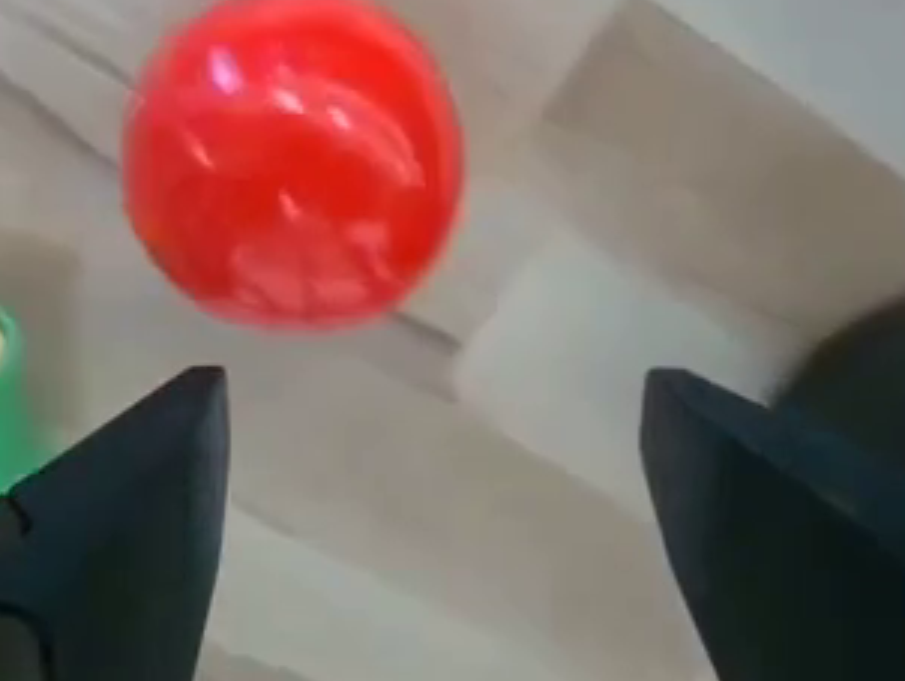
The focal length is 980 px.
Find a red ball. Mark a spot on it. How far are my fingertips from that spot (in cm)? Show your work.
Where the fingertips would meet: pixel (464, 406), depth ≈ 10.9 cm
Red ball: pixel (289, 157), depth ≈ 14.0 cm
Forward = object depth - fingertip depth = 14.0 - 10.9 = 3.1 cm
Right of the fingertips ≈ -2.2 cm
Down from the fingertips ≈ -3.0 cm
Distance = sqrt(forward^2 + right^2 + down^2) = sqrt(3.1^2 + (-2.2)^2 + (-3.0)^2) = 4.8 cm
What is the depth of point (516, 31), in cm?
17.5
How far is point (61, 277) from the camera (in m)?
0.186
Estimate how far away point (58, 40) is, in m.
0.171
